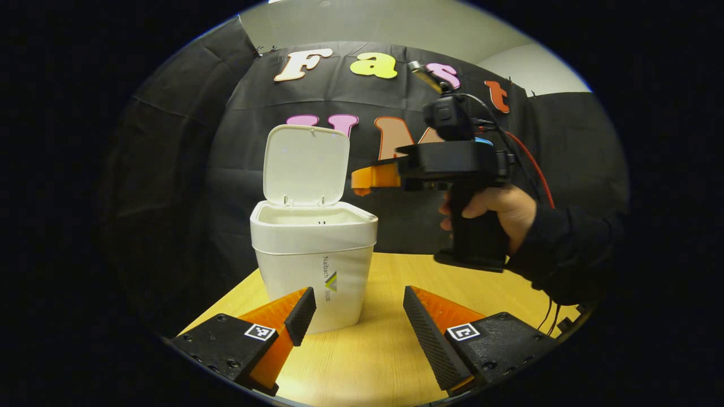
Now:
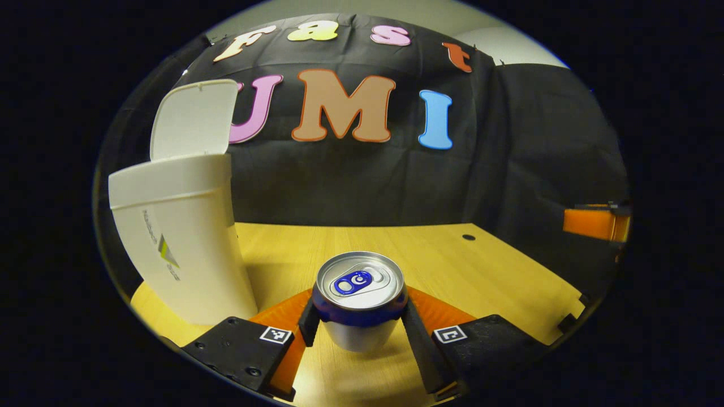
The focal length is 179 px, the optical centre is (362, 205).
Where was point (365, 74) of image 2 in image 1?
[427, 125]
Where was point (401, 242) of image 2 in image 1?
[453, 266]
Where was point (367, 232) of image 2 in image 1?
[426, 258]
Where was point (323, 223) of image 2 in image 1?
[389, 250]
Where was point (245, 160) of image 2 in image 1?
hidden
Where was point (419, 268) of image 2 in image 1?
[468, 285]
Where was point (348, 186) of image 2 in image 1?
[413, 221]
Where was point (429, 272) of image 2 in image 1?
[475, 288]
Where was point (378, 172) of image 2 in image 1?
[437, 210]
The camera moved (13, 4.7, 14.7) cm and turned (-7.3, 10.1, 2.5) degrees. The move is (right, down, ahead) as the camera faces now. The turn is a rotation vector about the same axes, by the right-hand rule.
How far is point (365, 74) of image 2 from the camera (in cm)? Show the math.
Match in image 1: (427, 125)
Lens distortion: too large to triangulate
Estimated depth ≈ 45.5 cm
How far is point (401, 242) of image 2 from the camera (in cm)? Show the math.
Match in image 1: (453, 266)
Lens distortion: too large to triangulate
Estimated depth ≈ 53.0 cm
